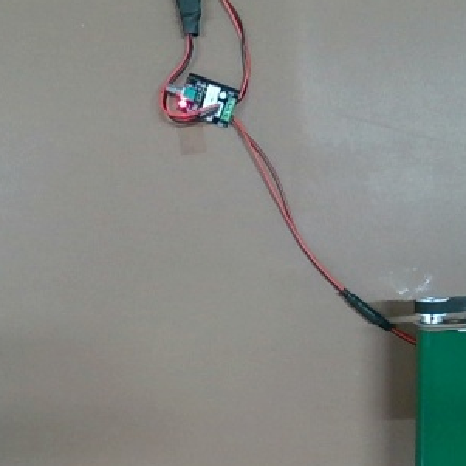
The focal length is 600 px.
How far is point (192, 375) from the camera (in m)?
0.589
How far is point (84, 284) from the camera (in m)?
0.578
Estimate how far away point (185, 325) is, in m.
0.582
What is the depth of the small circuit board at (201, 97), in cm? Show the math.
True size ~ 5.0 cm
Opposite edges: (181, 90), (233, 109)
Size in pixels = sqrt((233 - 181)**2 + (109 - 90)**2) = 55 px
Depth = focal length * true size / size in pixels = 600 * 5.0 / 55 = 54.5 cm
